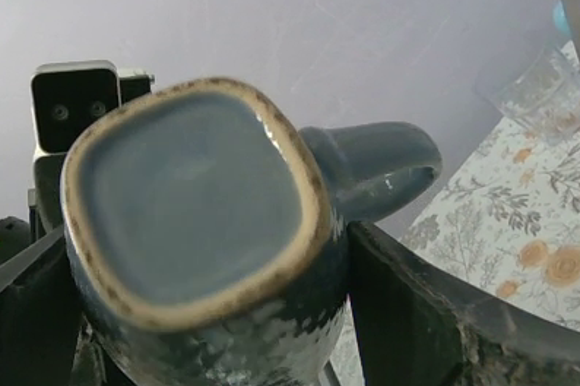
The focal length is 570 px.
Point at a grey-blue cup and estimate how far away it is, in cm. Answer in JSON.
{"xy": [208, 214], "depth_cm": 10.4}
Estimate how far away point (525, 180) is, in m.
0.57
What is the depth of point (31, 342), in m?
0.10
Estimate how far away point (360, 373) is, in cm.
59.7
